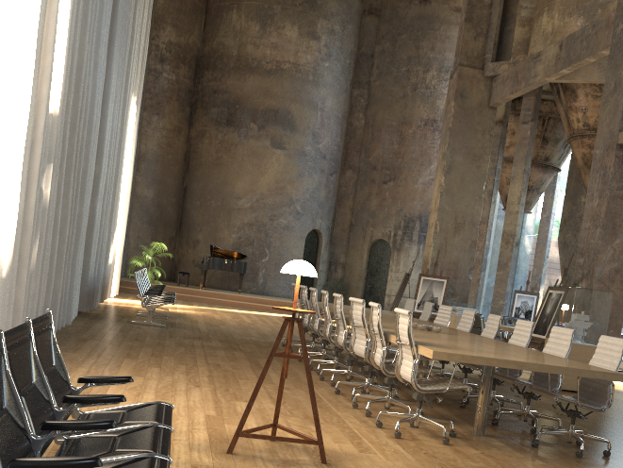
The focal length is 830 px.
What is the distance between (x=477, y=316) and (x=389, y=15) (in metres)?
14.9

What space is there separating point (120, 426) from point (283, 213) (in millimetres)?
22025

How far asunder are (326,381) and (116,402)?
585cm

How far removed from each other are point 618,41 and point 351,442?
9.98 metres

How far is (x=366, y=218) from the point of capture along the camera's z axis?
89.8 feet

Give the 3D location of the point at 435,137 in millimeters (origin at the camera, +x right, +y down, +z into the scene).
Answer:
(3933, -3007, 26622)

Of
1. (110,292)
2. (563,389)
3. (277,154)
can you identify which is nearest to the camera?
(563,389)

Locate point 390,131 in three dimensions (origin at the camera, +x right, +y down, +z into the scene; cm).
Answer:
(255, -324, 2716)

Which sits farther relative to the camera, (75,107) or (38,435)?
(75,107)

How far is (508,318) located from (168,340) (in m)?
8.26

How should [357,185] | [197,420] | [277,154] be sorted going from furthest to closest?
[357,185] → [277,154] → [197,420]

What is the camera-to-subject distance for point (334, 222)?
91.2ft

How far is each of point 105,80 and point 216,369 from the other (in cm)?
644

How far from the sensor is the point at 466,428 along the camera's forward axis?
7.35m

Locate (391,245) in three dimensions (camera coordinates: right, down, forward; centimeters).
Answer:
(257, 39, 2667)

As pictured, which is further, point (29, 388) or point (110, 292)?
point (110, 292)

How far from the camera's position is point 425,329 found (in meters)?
9.16

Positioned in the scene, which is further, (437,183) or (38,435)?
(437,183)

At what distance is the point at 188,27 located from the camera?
86.8ft

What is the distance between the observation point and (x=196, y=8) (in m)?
26.8

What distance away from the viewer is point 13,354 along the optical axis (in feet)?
10.7

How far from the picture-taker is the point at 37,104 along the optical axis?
7765 mm

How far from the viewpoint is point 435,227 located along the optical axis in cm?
1983
